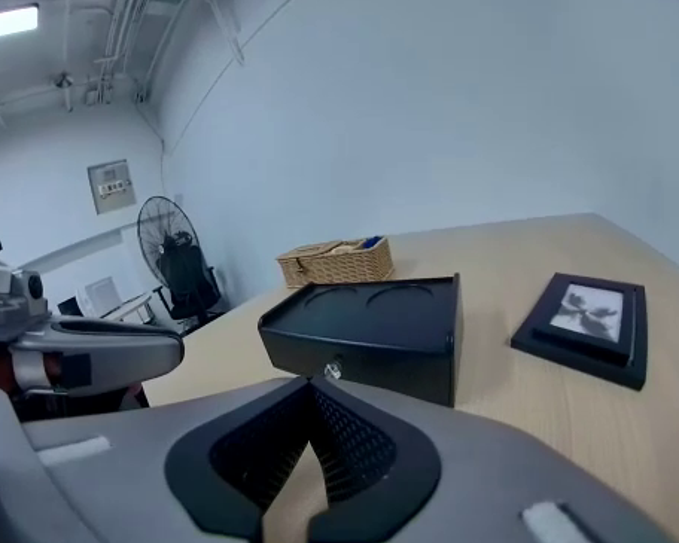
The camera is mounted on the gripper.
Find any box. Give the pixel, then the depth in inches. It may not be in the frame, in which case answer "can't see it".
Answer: x=378, y=322, 9.6 inches
